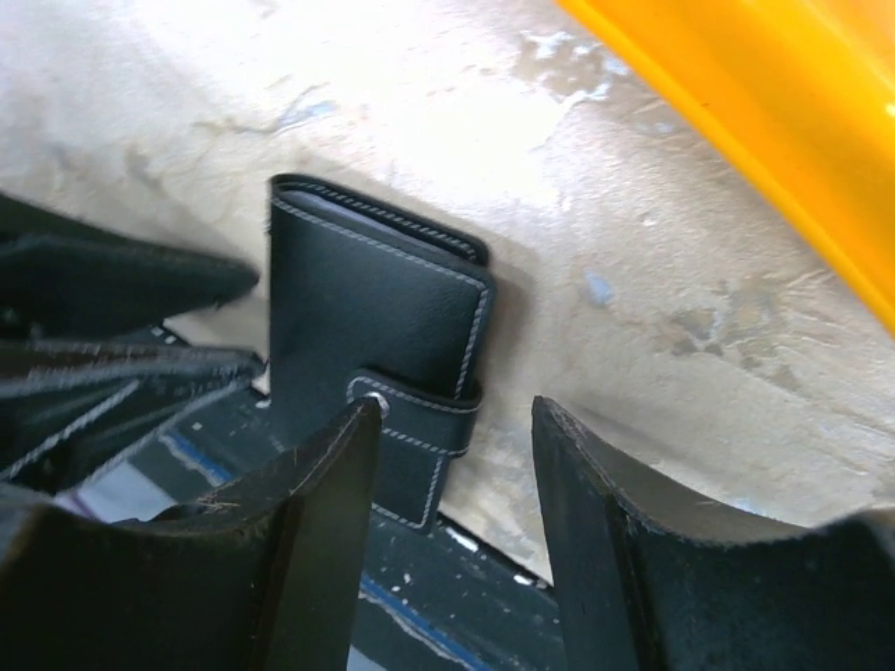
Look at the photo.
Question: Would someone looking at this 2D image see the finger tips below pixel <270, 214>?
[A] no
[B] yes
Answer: [B]

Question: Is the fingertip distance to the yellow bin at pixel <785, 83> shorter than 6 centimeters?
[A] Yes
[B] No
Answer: [B]

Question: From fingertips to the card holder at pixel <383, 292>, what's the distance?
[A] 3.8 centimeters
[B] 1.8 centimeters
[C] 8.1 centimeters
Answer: [A]

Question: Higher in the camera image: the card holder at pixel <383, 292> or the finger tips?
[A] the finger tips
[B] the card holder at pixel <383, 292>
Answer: [B]

